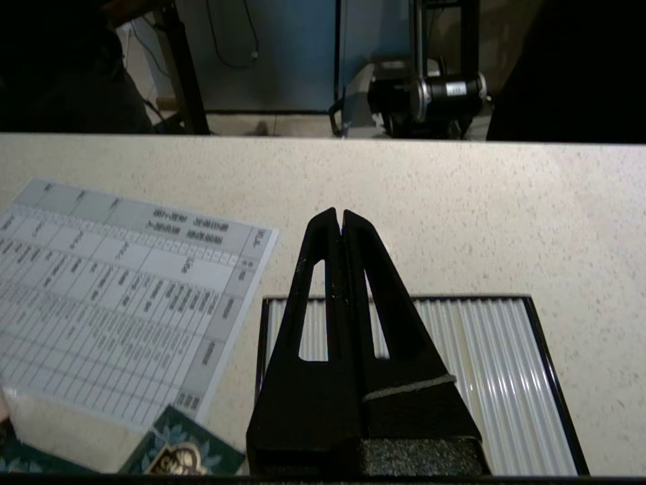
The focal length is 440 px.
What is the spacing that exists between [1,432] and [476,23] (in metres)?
1.30

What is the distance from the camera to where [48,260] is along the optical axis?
15.89 inches

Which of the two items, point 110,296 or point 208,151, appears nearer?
point 110,296

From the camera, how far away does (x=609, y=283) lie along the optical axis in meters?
0.39

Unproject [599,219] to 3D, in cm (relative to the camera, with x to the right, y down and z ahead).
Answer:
(27.0, -2.2, 43.6)

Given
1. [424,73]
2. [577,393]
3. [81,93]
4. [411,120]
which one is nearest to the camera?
[577,393]

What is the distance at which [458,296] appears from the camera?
217 mm

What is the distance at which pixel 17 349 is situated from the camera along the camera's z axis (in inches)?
13.76

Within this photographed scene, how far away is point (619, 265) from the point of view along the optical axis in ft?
1.32

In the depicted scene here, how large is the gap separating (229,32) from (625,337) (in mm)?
1599

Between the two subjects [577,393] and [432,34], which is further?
[432,34]

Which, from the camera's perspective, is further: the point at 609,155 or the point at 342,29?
the point at 342,29

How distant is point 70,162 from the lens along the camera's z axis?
0.48m

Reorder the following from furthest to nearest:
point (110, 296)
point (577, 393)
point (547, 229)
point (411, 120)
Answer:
point (411, 120) → point (547, 229) → point (110, 296) → point (577, 393)

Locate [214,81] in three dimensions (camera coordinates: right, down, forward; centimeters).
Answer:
(-43.5, -64.8, 175.1)

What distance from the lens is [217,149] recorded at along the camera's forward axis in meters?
0.50

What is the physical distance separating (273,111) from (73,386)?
5.470 ft

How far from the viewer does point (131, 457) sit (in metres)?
0.30

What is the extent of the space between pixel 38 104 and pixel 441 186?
20.85 inches

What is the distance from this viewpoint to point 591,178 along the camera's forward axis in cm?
47.0

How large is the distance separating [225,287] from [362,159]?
210 millimetres

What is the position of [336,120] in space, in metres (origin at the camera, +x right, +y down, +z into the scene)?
(0.048, -0.427, 1.540)

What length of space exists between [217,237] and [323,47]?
1411mm
